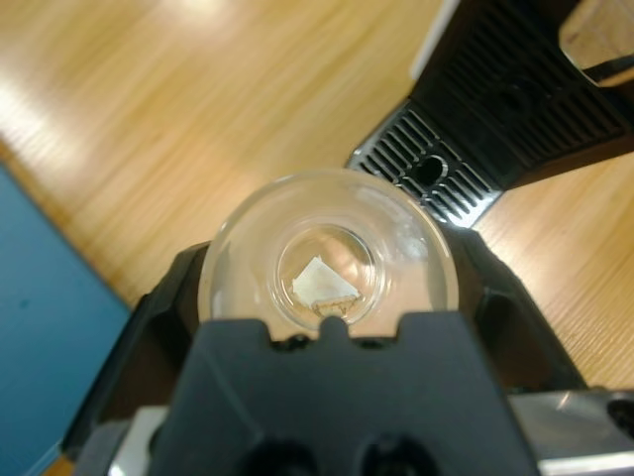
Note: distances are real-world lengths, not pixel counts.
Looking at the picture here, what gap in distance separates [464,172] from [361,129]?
0.073 m

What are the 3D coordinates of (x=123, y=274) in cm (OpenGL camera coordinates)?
(-13.1, -1.1, -19.2)

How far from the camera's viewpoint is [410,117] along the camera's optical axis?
17.5 centimetres

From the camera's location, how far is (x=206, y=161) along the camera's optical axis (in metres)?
0.195

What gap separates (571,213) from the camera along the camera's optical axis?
205 mm

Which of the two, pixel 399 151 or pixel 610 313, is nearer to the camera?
pixel 399 151

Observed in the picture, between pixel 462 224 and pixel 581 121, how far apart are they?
0.255ft

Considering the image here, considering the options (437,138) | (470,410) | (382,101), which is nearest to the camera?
(470,410)

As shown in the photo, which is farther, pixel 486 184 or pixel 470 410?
pixel 486 184

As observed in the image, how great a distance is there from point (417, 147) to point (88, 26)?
0.236 meters

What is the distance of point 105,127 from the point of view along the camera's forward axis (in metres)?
0.193

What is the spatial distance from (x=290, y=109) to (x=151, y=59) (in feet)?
0.325

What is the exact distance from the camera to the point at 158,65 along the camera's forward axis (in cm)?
19.5

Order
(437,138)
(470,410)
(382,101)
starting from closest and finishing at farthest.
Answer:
(470,410)
(437,138)
(382,101)

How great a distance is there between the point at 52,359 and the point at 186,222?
12.5 cm

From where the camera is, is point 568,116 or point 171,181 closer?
point 568,116

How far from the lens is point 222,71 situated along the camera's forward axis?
197 mm

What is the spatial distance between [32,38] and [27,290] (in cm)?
17.4

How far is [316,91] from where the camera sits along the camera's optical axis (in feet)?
0.653

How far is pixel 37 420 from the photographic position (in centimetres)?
18.8

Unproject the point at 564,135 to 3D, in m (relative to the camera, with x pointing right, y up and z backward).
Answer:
(0.098, 0.050, -0.119)

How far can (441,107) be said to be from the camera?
160 millimetres

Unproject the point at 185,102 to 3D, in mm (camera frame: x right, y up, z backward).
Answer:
(-92, 103, -195)
